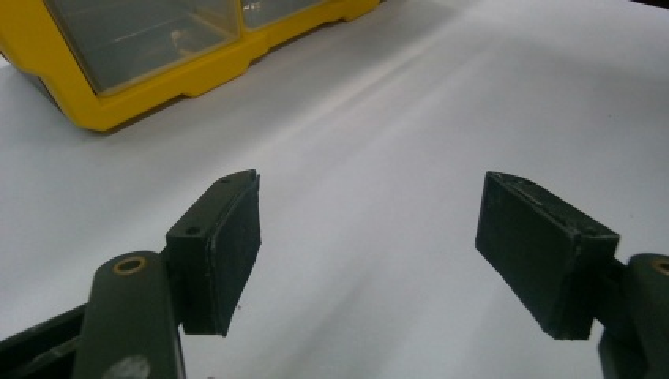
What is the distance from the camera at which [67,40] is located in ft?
0.60

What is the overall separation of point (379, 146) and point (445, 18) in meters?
0.23

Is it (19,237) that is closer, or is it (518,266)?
(518,266)

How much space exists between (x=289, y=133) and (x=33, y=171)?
0.16 metres

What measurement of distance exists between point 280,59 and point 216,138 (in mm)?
112

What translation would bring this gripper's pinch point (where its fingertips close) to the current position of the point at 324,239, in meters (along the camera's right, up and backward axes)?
(-0.015, -0.024, -0.072)

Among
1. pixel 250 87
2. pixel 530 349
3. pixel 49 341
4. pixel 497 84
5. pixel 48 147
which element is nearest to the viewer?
pixel 49 341

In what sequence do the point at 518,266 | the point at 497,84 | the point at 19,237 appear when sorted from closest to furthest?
the point at 518,266, the point at 19,237, the point at 497,84

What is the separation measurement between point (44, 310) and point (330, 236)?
0.13 meters

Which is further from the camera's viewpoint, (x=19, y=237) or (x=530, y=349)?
(x=19, y=237)

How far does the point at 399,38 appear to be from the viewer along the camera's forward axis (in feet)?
1.12

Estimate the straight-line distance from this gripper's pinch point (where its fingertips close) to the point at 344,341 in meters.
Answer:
0.07

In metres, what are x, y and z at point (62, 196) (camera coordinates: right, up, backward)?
(-0.154, -0.004, -0.193)

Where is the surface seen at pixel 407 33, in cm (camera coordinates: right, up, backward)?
(7.5, 15.9, -34.8)

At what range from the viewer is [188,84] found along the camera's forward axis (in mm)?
248

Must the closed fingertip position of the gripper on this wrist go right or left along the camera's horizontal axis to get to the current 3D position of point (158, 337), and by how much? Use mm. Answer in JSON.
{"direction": "left", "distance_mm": 36}

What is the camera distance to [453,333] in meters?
0.15

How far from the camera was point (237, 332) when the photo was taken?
0.489 feet

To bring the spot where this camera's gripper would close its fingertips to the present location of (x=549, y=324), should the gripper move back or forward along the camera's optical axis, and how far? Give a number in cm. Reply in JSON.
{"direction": "back", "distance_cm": 3.5}

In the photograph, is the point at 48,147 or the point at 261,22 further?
the point at 261,22

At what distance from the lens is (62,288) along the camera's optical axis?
0.517 feet

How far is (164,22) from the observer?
222 millimetres

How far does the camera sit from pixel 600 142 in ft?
0.82

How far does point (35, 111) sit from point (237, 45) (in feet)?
0.49

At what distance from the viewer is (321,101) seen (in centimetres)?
26.6

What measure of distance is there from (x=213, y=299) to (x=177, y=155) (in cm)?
17.2

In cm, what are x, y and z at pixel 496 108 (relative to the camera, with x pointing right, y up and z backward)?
(12.9, 6.5, -27.1)
